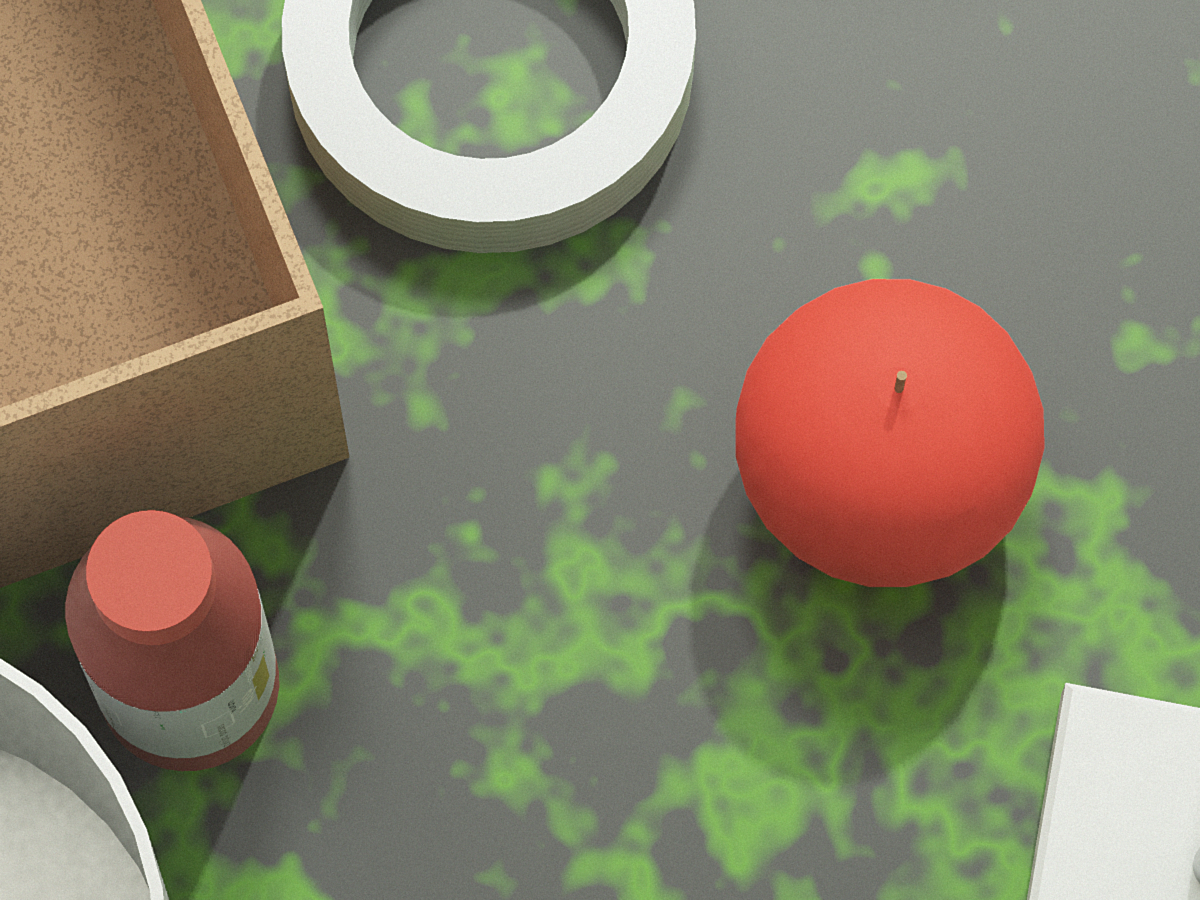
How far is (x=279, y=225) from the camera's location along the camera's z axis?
1033 millimetres

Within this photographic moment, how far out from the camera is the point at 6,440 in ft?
3.372

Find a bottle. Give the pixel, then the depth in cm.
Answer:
(173, 640), 102.7 cm

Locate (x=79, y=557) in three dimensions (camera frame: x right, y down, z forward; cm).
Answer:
(-13.8, 2.9, 113.2)

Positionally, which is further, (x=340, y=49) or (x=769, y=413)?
(x=340, y=49)

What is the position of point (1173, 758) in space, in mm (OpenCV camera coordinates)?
(148, 80, 1101)

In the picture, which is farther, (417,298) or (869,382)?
(417,298)

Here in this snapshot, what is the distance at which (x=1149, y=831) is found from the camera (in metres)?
1.095

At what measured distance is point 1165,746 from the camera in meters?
1.102

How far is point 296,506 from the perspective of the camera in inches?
44.76

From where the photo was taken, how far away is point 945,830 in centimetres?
111.1

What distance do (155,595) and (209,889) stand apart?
0.118m

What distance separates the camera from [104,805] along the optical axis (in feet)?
3.528

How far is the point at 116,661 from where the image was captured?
1.037 meters

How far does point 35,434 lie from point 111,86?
16.8cm

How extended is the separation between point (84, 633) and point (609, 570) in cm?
15.8

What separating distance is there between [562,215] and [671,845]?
0.562 feet
